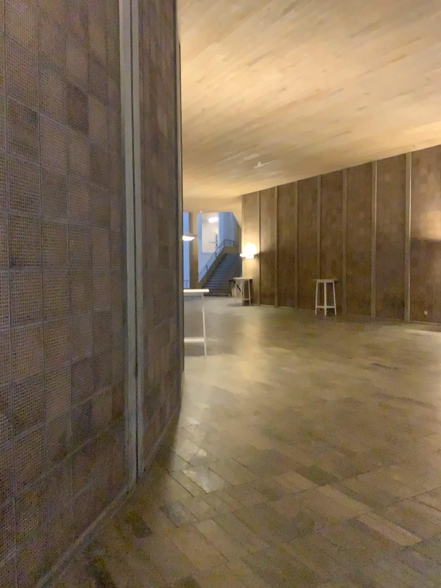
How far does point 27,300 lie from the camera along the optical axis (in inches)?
88.0

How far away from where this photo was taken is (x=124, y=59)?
10.7 ft

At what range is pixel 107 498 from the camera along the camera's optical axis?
3098mm

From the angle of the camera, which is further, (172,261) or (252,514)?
(172,261)

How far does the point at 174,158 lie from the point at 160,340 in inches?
69.5

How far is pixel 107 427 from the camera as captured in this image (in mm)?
3131

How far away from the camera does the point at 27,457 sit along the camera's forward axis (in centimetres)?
225

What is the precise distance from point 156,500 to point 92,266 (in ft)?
5.31

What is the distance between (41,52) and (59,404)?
5.67 ft

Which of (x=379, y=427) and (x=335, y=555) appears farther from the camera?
(x=379, y=427)

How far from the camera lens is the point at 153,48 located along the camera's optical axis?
435 cm

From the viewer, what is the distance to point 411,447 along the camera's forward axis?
4.09 m

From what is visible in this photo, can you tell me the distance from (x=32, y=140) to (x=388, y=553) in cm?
281

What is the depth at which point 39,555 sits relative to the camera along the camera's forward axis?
7.72 ft

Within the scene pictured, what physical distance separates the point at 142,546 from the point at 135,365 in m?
1.18

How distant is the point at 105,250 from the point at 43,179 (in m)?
0.78

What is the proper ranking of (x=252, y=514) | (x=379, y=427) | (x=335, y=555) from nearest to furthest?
(x=335, y=555) < (x=252, y=514) < (x=379, y=427)

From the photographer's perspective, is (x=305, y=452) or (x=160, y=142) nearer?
(x=305, y=452)

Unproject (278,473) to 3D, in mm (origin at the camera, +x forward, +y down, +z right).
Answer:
(3662, 1386, 436)

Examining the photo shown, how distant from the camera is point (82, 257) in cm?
274

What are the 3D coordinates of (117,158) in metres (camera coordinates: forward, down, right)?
(3.22, -0.85, -0.67)

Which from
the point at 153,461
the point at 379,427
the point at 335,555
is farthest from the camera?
the point at 379,427

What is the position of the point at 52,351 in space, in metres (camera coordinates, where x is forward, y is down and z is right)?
(2.44, 0.32, -0.83)
